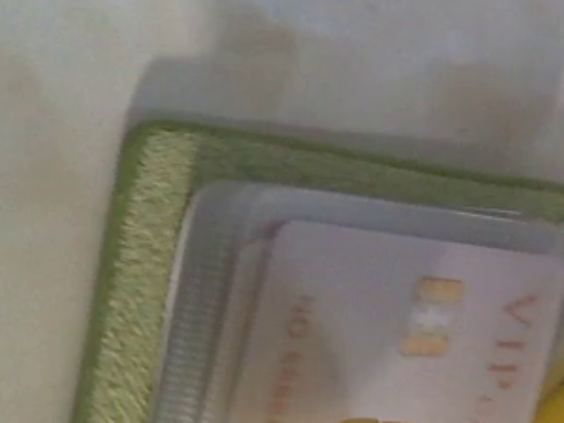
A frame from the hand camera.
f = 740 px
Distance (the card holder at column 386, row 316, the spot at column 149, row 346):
3.1 cm
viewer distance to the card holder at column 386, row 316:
10.0 cm
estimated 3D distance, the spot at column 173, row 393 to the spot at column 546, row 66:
8.0 cm
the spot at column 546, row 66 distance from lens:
12.2 cm
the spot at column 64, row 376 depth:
8.8 cm
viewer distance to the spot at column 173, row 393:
9.4 cm
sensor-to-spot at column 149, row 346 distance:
9.3 cm
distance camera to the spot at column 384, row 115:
10.5 cm
